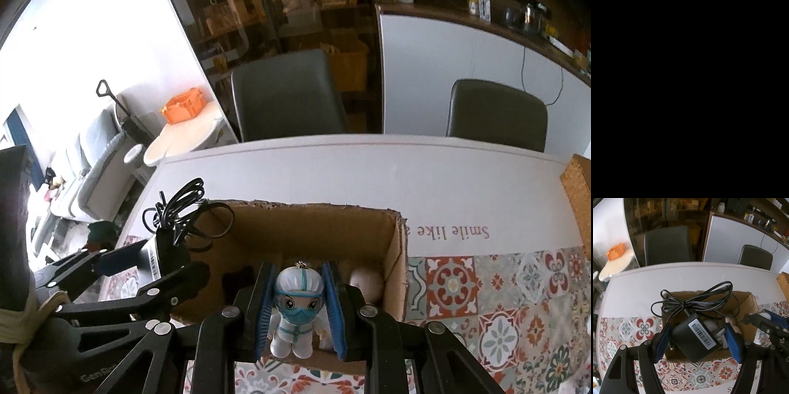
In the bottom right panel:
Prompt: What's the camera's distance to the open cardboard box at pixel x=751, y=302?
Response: About 22.1 cm.

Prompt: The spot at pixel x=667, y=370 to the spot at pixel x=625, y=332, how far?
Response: About 22.4 cm.

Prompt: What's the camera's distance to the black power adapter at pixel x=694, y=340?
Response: About 8.9 cm.

